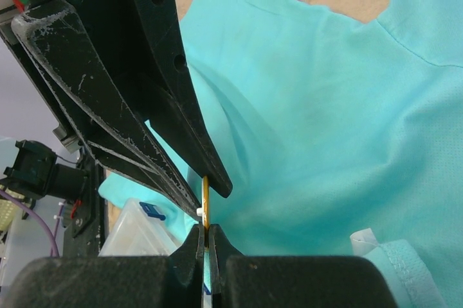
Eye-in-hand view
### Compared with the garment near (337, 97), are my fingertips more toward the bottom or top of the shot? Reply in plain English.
The fingertips are nearer the bottom of the shot than the garment near (337, 97).

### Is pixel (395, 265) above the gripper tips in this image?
No.

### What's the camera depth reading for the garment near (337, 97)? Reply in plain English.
Looking through the camera, the garment near (337, 97) is about 23 cm away.

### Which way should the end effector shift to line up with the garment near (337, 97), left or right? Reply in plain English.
With the gripper as reference, the garment near (337, 97) sits to the right.

